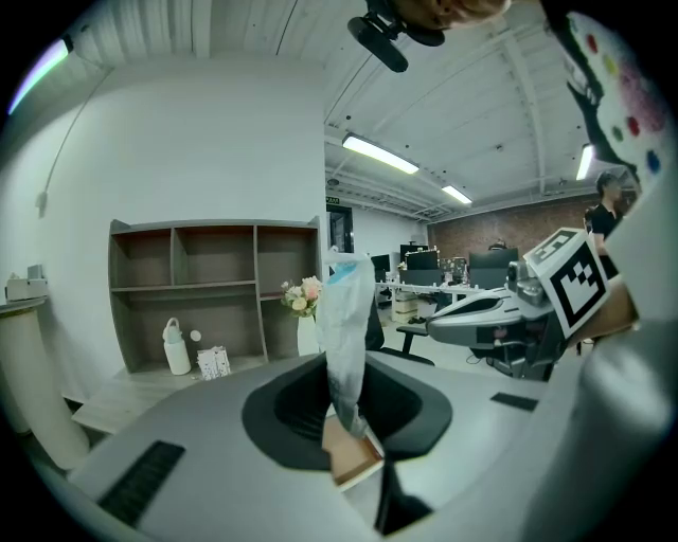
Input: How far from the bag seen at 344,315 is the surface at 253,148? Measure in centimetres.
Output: Straight line: 94.4 cm.
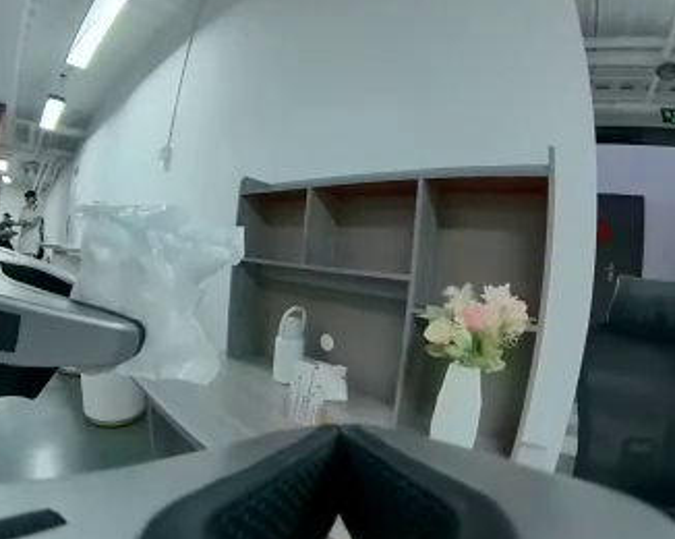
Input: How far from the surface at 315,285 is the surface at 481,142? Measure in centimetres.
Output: Straight line: 59.8 cm.
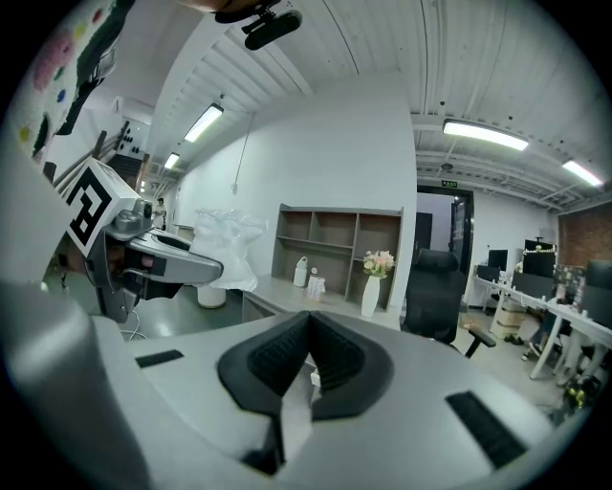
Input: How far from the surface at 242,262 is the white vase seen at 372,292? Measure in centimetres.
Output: Straight line: 66.7 cm.
